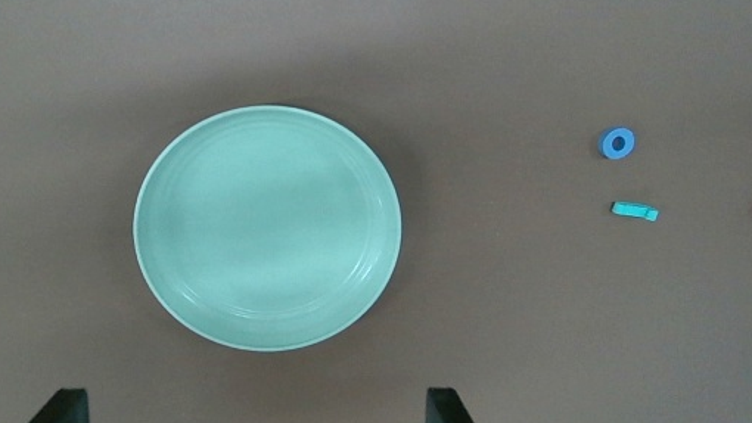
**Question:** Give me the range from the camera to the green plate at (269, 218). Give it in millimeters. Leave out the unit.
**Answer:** 441

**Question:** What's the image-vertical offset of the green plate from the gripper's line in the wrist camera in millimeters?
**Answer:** up 12

